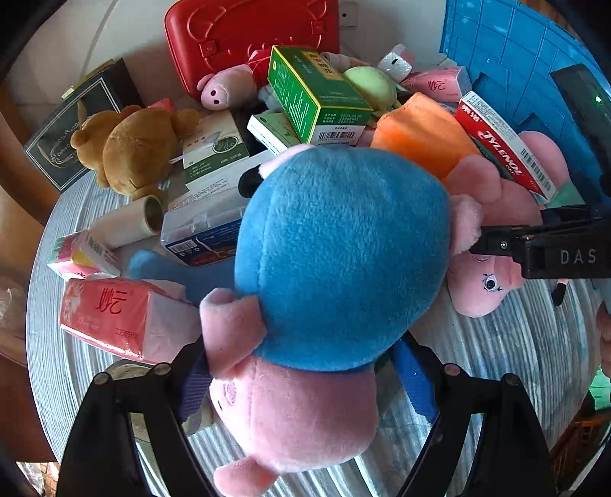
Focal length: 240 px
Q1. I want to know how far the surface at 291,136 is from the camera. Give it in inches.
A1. 8.0 in

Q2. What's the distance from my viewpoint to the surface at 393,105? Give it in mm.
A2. 204 mm

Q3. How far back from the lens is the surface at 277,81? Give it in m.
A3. 0.211 m

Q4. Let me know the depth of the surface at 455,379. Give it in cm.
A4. 6.5 cm

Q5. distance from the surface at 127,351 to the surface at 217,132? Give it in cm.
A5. 25.2 cm

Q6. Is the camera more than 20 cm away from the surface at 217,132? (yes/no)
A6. yes

